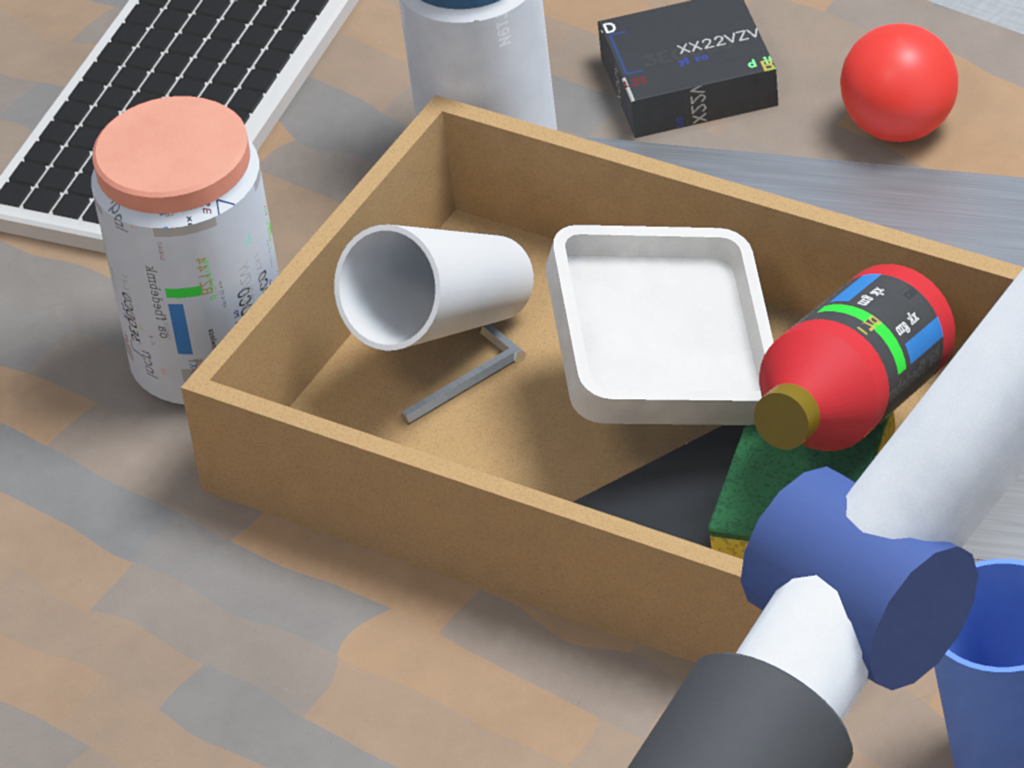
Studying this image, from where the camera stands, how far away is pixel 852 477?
2.10 meters

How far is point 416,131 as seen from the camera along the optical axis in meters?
2.28

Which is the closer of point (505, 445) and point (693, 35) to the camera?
point (505, 445)

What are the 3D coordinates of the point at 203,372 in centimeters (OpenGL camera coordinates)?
(-16.0, 0.6, -214.8)

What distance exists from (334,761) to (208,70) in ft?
1.78

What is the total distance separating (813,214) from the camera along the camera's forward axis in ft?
7.20

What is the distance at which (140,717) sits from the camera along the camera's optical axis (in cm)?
207.6

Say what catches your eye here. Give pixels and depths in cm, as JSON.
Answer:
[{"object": "box", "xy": [687, 64], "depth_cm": 237.1}, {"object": "bottle", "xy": [853, 360], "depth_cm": 204.6}]

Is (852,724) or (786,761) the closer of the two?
(786,761)

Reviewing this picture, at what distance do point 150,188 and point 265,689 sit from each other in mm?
269

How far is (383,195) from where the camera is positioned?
88.74 inches

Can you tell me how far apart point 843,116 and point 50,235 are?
1.502ft

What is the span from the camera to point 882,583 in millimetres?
1669

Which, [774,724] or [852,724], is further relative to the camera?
[852,724]

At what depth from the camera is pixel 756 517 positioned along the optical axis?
6.869 feet

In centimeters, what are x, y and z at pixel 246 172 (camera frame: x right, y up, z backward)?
(-13.9, 11.1, -216.7)

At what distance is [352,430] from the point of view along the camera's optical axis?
6.906 feet

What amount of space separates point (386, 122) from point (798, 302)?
302 millimetres
